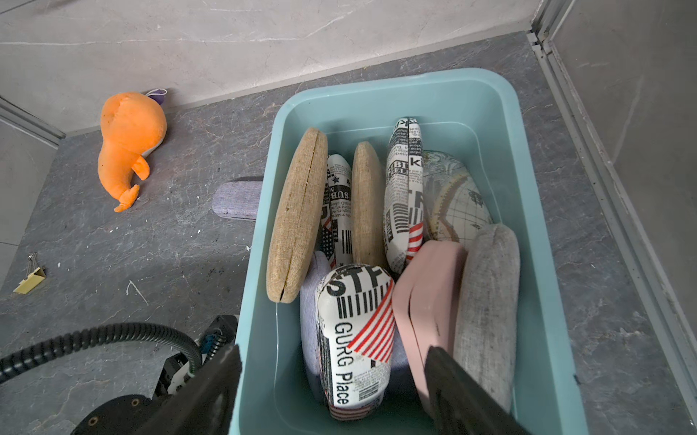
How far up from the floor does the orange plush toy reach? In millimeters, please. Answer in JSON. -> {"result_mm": 94}
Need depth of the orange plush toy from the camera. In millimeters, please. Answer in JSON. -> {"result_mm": 483}
